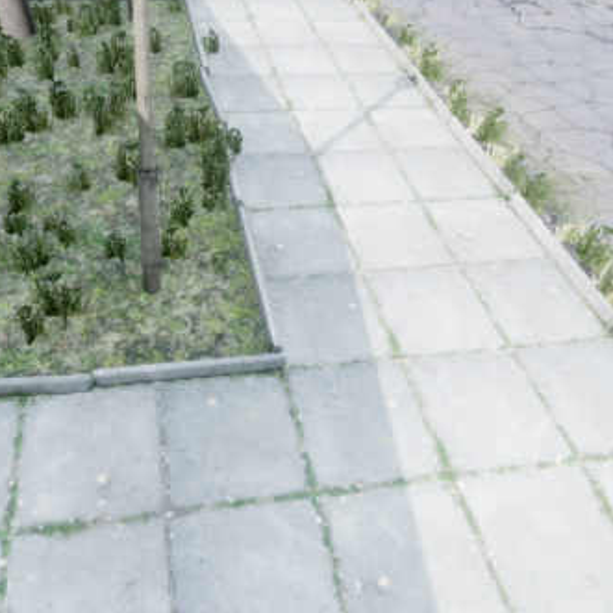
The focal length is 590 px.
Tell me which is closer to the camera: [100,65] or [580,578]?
[580,578]

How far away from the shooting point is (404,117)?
7880 mm

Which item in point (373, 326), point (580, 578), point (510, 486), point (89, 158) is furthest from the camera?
point (89, 158)

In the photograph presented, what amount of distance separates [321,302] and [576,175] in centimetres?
401

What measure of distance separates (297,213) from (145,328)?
84.5 inches

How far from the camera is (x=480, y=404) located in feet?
16.5

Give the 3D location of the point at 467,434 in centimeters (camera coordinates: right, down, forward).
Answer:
(116, 90, 484)

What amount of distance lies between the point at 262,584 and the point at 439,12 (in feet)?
33.4

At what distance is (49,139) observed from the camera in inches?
256

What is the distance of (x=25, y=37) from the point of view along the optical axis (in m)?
8.08

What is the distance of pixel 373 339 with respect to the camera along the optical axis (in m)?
5.29

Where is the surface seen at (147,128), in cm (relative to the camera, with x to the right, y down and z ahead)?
(-114, -127, 396)

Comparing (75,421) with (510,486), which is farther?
(510,486)

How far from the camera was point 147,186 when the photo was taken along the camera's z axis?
4.31 m

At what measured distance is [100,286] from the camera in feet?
17.0

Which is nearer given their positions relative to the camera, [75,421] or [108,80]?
[75,421]

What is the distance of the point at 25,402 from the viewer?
4.35 m

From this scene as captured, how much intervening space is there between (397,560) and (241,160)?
4390 mm

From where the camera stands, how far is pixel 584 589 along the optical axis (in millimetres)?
4255

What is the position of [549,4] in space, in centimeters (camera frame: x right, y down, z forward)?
(462, -585, 1133)

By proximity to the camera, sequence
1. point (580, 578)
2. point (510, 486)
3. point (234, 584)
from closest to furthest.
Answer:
point (234, 584)
point (580, 578)
point (510, 486)

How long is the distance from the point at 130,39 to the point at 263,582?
776 cm

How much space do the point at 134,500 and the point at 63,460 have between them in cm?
58
